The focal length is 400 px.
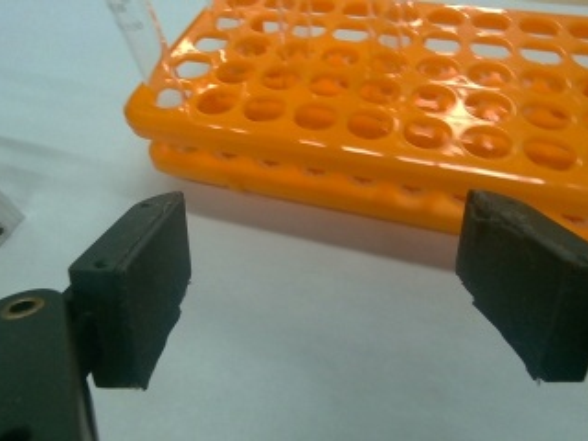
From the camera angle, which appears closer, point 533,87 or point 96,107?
point 533,87

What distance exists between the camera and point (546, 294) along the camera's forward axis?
7.5 centimetres

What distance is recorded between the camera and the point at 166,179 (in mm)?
216

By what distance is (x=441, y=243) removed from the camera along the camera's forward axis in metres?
0.182

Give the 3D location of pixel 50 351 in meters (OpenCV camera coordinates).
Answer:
(-0.035, 0.019, 0.058)

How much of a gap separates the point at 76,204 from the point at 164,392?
11.4 cm

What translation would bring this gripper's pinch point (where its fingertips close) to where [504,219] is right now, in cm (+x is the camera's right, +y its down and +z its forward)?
(3.6, -0.7, -2.7)

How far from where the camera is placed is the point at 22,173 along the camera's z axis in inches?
8.84

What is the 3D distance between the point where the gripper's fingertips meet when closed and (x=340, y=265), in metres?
0.068

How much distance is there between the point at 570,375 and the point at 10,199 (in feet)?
0.823

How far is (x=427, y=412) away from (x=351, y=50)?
0.527 feet

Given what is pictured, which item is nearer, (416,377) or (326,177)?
(416,377)

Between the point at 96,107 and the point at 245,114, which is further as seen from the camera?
the point at 96,107

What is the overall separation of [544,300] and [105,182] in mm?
209

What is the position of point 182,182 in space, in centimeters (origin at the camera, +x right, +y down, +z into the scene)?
(-5.9, -2.0, 21.3)

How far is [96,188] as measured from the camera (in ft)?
0.704

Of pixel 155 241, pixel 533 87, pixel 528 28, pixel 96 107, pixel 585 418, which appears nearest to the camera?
pixel 155 241

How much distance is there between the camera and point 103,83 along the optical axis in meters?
0.272

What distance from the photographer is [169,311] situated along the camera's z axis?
0.290ft

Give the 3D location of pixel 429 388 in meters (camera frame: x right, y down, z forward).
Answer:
(0.049, 0.062, 0.145)

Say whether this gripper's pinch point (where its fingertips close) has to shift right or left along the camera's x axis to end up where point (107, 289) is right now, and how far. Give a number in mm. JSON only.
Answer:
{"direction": "left", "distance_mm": 42}

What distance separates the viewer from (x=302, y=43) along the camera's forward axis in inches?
7.84

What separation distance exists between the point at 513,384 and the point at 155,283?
0.440 feet

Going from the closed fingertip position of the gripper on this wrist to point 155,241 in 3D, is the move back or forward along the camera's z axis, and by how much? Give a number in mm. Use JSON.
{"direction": "back", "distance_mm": 31}

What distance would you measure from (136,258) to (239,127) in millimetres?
102

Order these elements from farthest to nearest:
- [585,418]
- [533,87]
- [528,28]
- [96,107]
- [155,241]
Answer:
[96,107] → [528,28] → [533,87] → [585,418] → [155,241]

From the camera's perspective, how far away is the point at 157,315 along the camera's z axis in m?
0.082
